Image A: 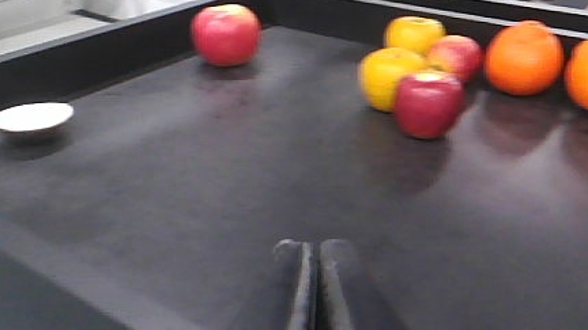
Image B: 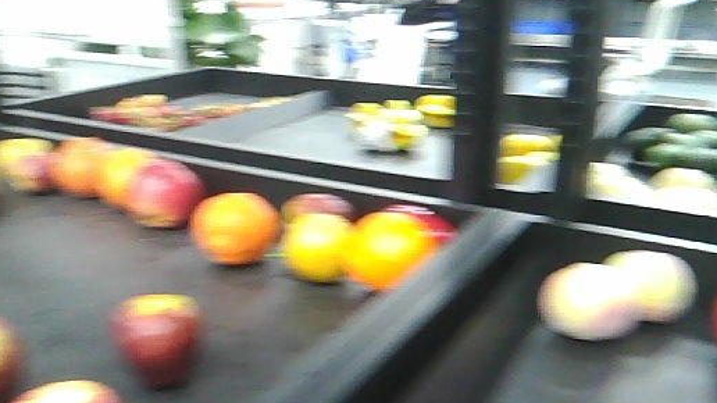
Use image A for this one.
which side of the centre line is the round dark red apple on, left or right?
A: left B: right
B

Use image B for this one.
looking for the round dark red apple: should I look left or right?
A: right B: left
B

